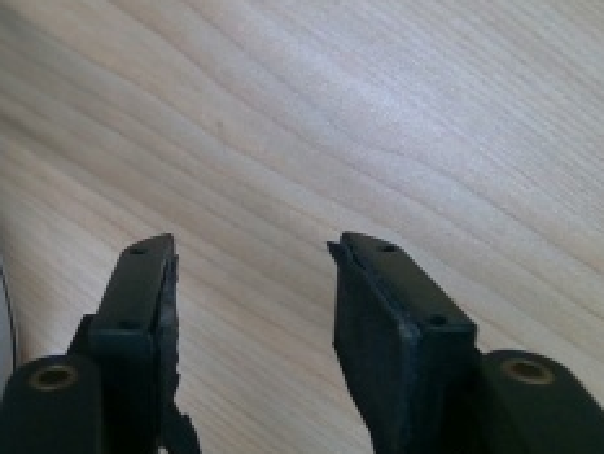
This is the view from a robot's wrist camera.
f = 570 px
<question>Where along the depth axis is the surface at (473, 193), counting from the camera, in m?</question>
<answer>Looks like 0.178 metres.</answer>
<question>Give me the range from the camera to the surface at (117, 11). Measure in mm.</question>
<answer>About 163 millimetres from the camera.</answer>
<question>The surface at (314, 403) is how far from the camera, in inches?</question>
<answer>The depth is 6.6 inches.</answer>
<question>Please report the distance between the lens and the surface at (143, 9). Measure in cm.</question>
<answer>16.4 centimetres.</answer>
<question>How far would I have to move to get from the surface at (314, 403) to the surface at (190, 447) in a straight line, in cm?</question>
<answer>About 3.8 centimetres, straight-line.</answer>
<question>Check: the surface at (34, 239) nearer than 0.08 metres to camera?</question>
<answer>No.</answer>
